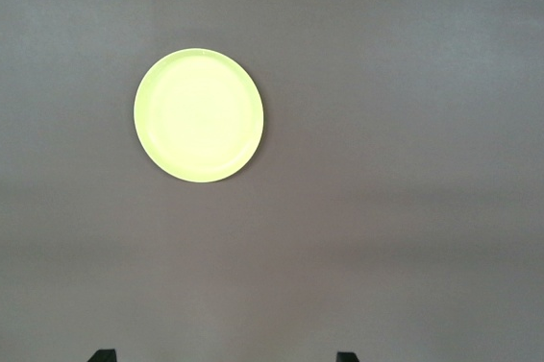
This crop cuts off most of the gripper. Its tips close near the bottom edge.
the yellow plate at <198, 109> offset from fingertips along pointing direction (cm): 40.0
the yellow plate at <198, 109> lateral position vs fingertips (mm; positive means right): -68
